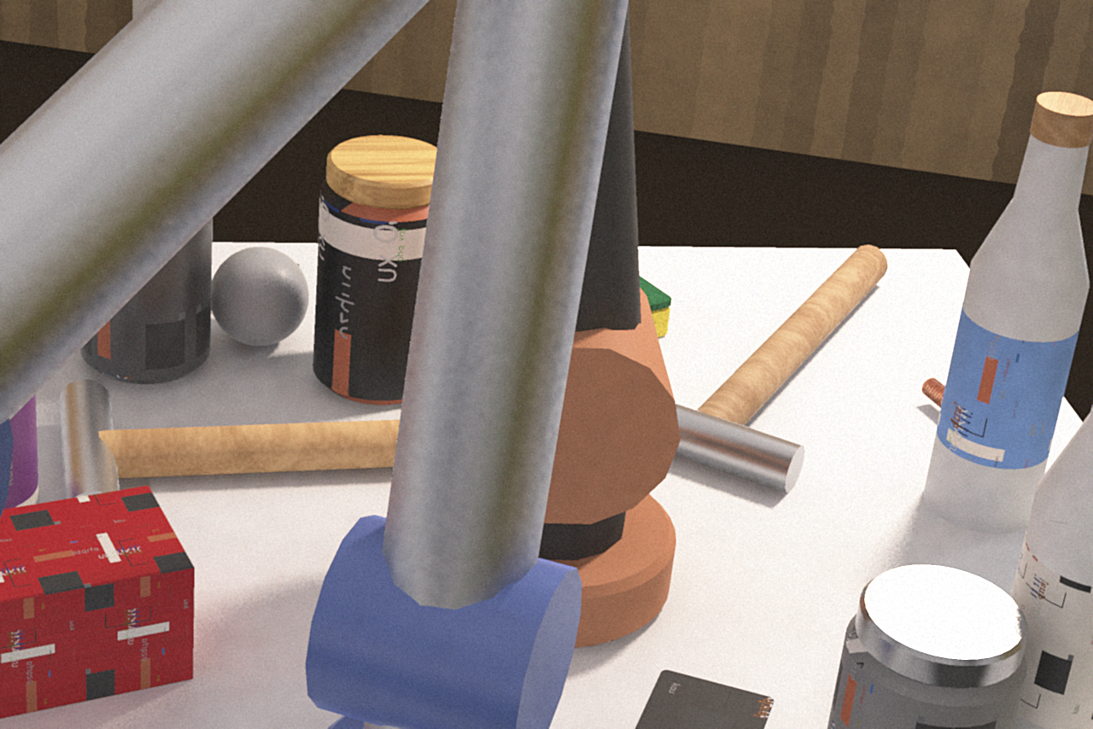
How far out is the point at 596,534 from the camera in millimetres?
1007

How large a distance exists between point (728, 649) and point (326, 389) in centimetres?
30.2

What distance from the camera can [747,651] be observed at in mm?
1016

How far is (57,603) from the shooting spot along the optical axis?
907 millimetres

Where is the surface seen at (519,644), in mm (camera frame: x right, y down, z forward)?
(-10, 104, 793)

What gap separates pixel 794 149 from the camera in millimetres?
3473

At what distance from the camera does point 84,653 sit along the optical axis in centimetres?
92.6

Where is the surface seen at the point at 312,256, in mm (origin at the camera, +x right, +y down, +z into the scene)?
(-146, -68, 1341)

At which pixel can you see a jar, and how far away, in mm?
(931,654), 856 mm

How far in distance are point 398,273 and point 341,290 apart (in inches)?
1.36

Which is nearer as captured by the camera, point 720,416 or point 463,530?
point 463,530

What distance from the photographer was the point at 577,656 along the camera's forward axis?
100.1 centimetres

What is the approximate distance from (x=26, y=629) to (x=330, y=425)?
9.73 inches

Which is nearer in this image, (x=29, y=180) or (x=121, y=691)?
(x=29, y=180)

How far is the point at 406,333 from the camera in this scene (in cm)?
116.3

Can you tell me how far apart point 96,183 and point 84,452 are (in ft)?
1.489

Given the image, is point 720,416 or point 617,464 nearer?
point 617,464

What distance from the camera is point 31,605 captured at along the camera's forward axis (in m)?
0.902
